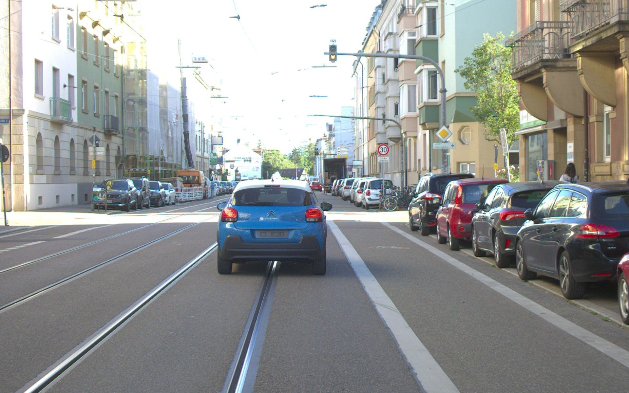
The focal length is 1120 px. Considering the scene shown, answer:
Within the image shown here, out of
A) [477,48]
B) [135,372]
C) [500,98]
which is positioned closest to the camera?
[135,372]

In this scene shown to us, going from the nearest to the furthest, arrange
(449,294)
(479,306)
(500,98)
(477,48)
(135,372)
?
(135,372) → (479,306) → (449,294) → (500,98) → (477,48)

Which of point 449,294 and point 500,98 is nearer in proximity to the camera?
point 449,294

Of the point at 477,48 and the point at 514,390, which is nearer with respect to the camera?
the point at 514,390

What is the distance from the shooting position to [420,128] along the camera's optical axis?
2726 inches

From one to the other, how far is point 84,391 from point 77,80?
55.3 metres

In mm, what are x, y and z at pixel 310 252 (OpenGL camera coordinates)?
(-32, -874, -16497)

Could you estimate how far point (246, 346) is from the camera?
33.1 feet

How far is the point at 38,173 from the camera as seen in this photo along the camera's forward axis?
5231cm

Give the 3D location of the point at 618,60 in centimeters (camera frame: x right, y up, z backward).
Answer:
(674, 289, -2476)

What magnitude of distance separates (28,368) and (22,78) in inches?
1762

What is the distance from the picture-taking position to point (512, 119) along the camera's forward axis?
47.9m

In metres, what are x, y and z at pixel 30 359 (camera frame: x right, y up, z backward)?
(-2.36, -1.39, -9.43)

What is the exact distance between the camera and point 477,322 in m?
12.2

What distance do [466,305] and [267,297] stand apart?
2478mm

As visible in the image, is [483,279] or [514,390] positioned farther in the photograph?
[483,279]

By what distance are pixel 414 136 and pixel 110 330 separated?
225ft

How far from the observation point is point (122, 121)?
73481mm

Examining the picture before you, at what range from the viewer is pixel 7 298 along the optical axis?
14.3 meters

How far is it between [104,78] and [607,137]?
47.1 m

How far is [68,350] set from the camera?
9829 millimetres

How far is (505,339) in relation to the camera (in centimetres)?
1094

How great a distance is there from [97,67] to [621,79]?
155 ft
